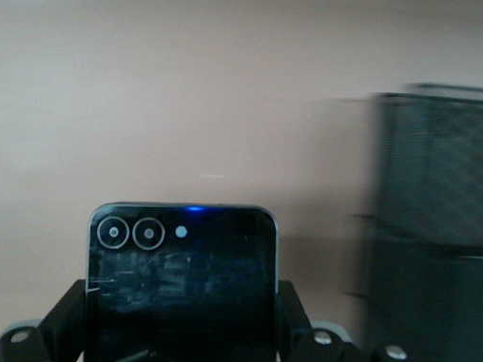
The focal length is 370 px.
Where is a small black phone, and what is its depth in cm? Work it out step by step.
Location: (182, 278)
Edges: (86, 294), (275, 298)
Size in pixels = sqrt((275 - 86)**2 + (298 - 294)**2) = 189 px
Physical size ~ 7.2 cm
Distance from the camera = focal length * physical size / size in pixels = 370 * 7.2 / 189 = 14.1 cm
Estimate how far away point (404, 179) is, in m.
0.402
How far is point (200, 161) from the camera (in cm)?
39.2
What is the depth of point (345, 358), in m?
0.103
